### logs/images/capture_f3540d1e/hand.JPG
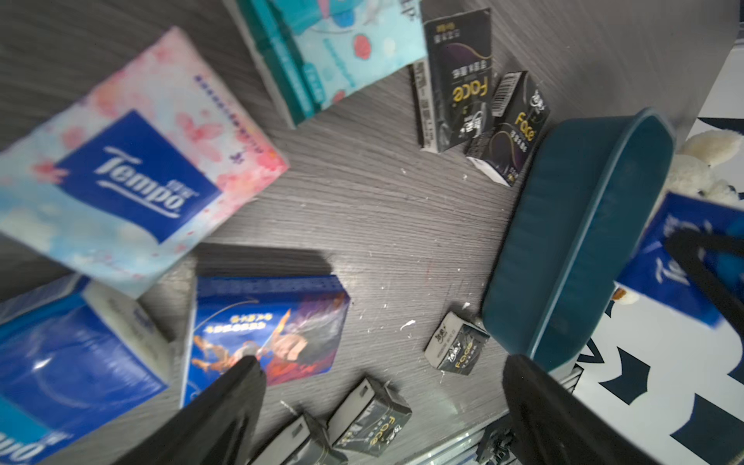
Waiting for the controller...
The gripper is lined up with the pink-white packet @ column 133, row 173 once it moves 8 centimeters left and 6 centimeters up.
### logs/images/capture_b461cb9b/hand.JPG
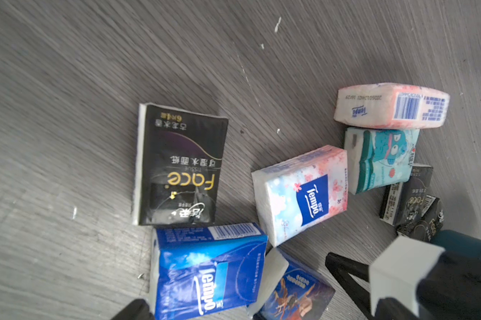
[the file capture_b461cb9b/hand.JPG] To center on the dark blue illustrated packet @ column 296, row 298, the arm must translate right.
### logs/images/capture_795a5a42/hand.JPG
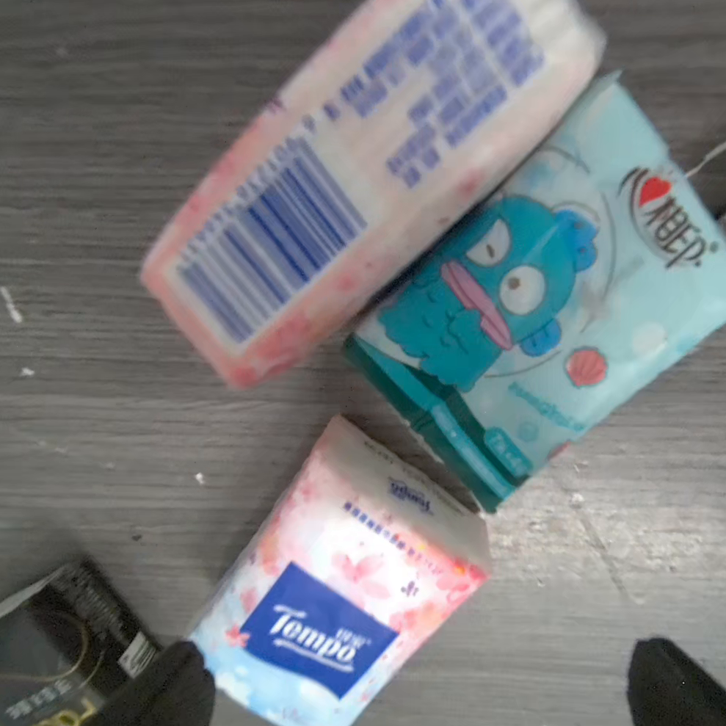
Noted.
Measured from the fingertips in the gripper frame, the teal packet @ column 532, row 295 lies 2 centimeters right, 6 centimeters up and 3 centimeters forward.
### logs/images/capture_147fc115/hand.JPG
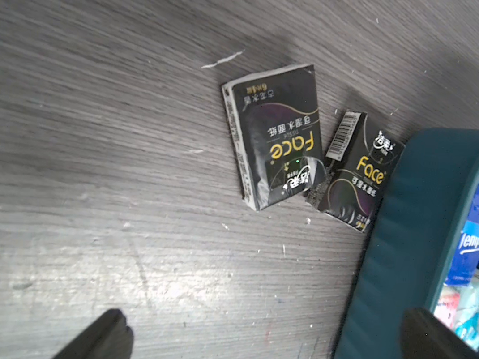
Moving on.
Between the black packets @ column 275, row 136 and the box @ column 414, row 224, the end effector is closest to the black packets.
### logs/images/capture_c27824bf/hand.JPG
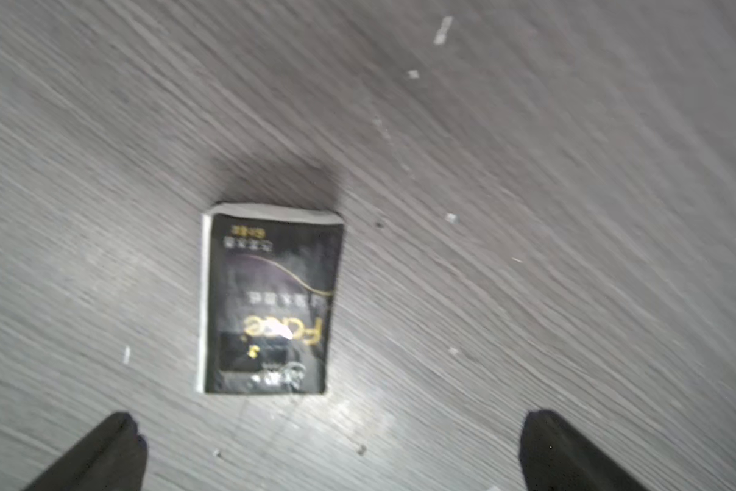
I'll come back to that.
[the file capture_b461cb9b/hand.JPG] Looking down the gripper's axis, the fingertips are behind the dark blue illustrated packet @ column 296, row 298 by 7 centimeters.
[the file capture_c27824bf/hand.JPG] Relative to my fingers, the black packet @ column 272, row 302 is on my left.
